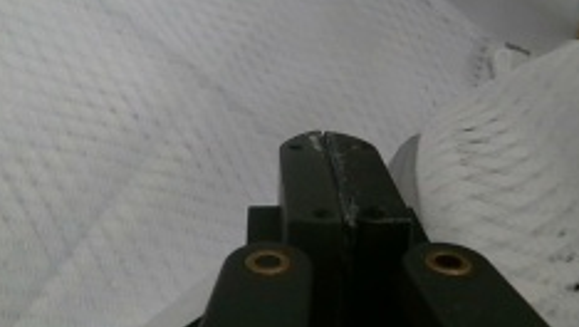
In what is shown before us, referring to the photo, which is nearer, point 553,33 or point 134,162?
point 134,162

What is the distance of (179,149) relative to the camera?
0.180m

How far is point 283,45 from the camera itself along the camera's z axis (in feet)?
0.726

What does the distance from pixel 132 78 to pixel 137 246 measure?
0.192ft

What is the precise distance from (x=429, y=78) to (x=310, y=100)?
7.1 cm

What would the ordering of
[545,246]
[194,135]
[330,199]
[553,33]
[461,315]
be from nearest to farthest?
[461,315]
[330,199]
[545,246]
[194,135]
[553,33]

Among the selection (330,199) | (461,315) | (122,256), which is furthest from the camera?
(122,256)

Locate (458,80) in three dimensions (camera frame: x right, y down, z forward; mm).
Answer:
(82, -40, 263)

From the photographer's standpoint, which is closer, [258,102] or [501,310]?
[501,310]

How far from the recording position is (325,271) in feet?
0.268

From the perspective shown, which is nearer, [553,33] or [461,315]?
[461,315]

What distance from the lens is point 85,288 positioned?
14.9 cm

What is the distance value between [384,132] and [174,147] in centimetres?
9.4

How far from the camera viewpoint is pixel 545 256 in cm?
12.4

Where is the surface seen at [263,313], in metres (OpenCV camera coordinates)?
(-0.003, 0.018, 0.064)

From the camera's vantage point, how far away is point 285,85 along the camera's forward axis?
214 mm

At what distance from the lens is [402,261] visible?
0.074 m

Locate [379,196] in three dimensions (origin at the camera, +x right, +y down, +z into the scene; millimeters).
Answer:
(14, 5, 87)

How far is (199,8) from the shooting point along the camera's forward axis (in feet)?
0.682

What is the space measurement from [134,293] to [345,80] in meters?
0.126

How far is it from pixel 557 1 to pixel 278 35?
22.3 cm

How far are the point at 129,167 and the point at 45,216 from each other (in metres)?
0.030

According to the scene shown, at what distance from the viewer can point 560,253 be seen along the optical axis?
4.87 inches
